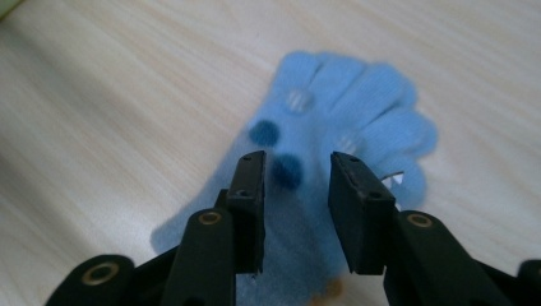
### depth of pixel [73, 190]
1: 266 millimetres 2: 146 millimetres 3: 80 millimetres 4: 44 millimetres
2

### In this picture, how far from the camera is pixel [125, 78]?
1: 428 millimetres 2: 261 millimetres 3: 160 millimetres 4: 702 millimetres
3

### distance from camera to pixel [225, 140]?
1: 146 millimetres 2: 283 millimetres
1

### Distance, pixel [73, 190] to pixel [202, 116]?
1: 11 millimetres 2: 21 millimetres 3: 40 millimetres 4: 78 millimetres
4

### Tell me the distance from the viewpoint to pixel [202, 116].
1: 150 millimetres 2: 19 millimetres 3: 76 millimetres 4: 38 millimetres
1

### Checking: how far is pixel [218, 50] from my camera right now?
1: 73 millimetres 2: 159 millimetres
2

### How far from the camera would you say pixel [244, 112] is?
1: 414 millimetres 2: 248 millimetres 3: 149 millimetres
3

